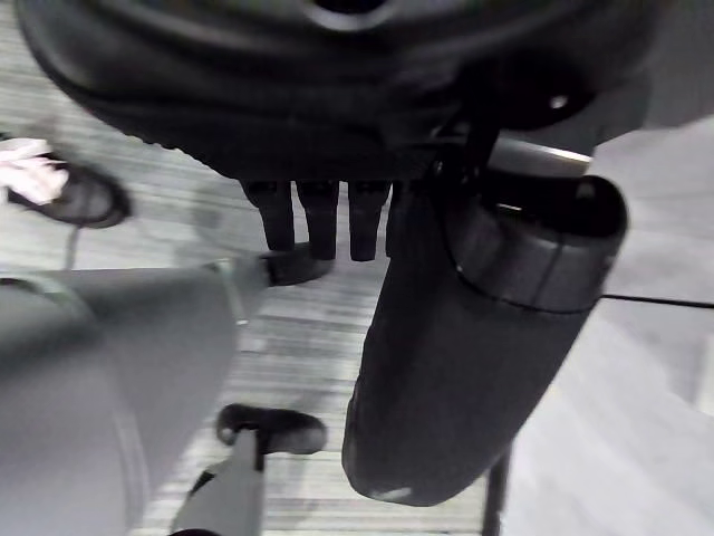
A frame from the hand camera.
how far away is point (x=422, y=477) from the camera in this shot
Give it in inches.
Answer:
It's about 3.2 inches away.
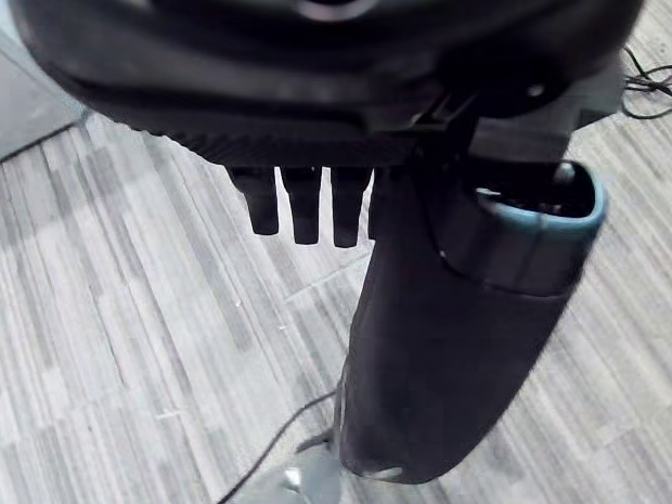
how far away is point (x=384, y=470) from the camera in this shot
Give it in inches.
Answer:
It's about 4.7 inches away.
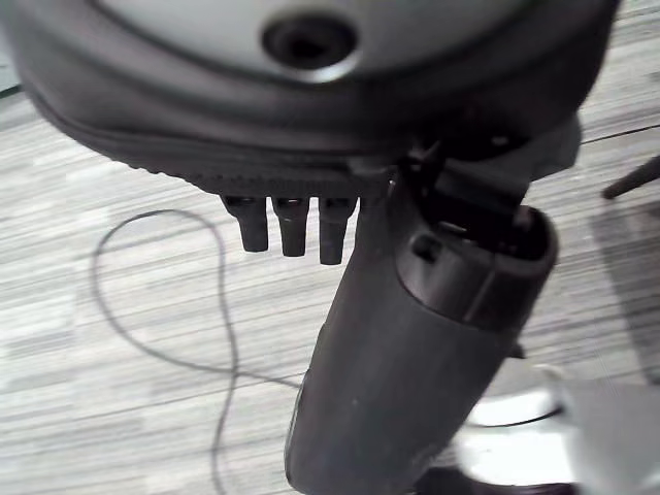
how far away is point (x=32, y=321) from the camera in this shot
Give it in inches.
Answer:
It's about 27.3 inches away.
